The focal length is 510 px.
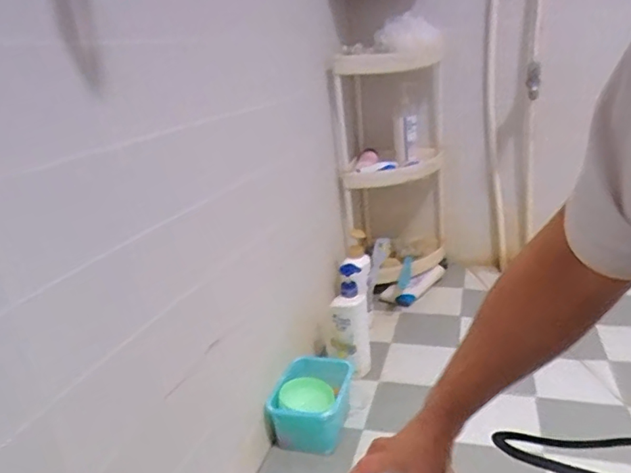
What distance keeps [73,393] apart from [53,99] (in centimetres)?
28.6

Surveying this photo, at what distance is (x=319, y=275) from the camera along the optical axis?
1.190 m

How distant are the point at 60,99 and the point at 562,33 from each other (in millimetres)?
1204

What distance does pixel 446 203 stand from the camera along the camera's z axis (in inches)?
58.46

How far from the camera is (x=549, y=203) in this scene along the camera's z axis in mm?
1449

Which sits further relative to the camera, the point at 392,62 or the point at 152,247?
the point at 392,62

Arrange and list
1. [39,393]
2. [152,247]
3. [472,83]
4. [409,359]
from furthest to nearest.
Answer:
[472,83]
[409,359]
[152,247]
[39,393]

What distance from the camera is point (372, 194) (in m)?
1.523

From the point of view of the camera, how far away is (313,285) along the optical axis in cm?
116.4

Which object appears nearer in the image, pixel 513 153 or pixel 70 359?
pixel 70 359

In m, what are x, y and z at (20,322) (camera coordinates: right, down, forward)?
(-0.244, 0.071, 0.421)

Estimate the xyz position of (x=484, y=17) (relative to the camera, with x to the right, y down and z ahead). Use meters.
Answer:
(0.445, -0.578, 1.344)

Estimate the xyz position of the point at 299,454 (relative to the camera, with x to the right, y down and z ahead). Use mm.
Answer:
(-29, 388, 907)

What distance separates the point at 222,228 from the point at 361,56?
68.6 cm

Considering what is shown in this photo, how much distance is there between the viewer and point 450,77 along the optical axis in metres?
1.397

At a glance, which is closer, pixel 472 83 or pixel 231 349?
pixel 231 349

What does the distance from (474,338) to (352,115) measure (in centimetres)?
104.5

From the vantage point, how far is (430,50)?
1336 mm

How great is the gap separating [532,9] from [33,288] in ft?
4.284

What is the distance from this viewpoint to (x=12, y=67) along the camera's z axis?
0.434 metres

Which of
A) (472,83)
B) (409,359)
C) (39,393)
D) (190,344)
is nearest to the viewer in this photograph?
(39,393)

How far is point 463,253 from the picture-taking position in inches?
60.21

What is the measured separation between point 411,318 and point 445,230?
0.323m
